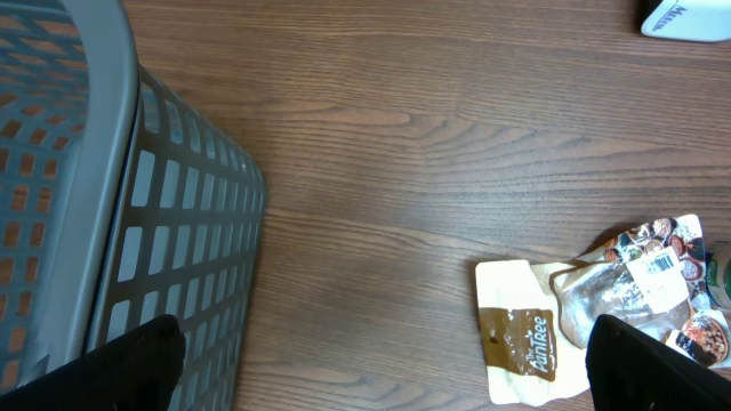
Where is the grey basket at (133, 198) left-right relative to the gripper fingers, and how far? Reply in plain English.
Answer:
The lateral shift required before the jaws line up with the grey basket at (133, 198) is 4.1 inches to the left.
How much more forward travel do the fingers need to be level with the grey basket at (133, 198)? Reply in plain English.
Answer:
To be level with the grey basket at (133, 198), the gripper must still advance 3.1 inches.
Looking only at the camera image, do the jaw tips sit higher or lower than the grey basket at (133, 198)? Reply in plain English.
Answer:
In the camera image, the jaw tips appear lower than the grey basket at (133, 198).
